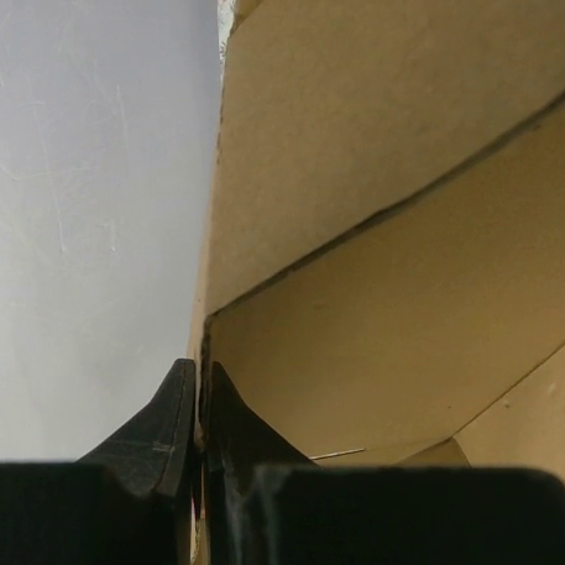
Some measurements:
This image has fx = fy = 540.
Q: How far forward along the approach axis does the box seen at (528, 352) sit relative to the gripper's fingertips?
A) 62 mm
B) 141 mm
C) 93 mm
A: A
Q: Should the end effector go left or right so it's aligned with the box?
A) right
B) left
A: A
